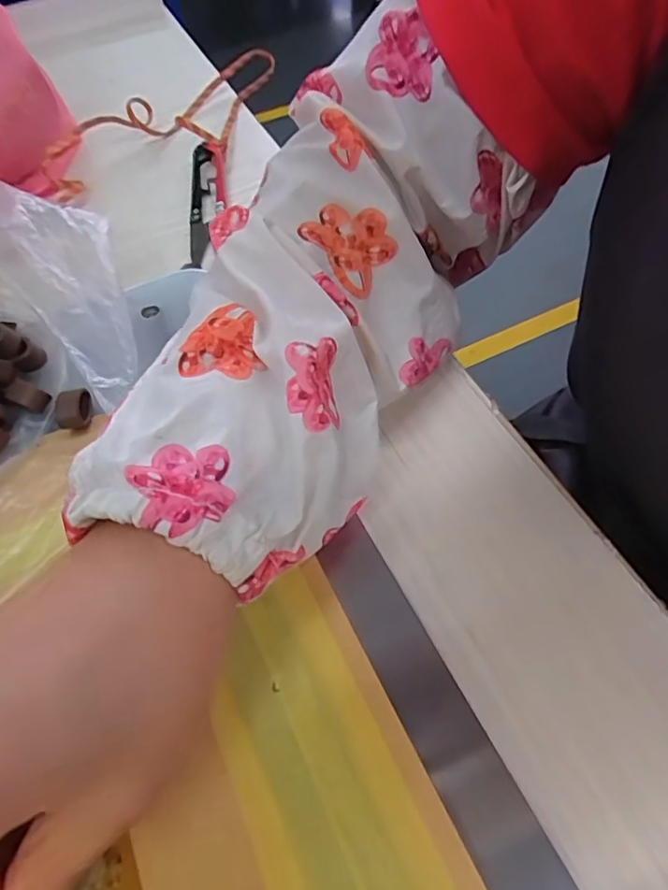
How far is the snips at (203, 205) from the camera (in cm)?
32.8
